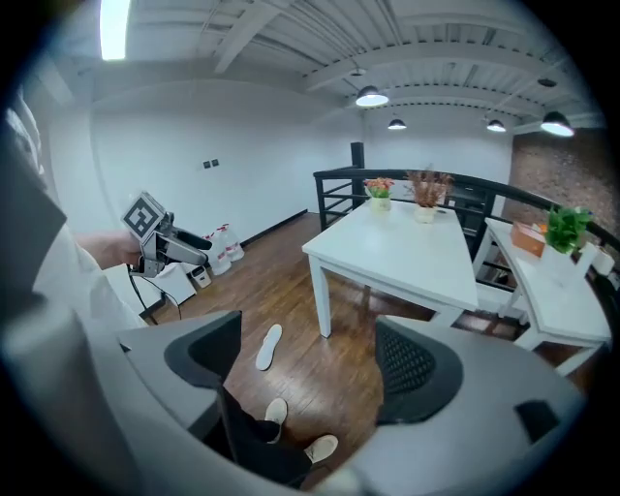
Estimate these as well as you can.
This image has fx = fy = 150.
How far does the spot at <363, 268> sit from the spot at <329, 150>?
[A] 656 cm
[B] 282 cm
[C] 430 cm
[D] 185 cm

[C]

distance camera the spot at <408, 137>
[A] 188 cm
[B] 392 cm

[B]

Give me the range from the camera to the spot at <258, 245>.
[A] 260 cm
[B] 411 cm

[A]

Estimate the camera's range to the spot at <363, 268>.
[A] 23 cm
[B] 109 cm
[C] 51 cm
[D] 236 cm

[C]

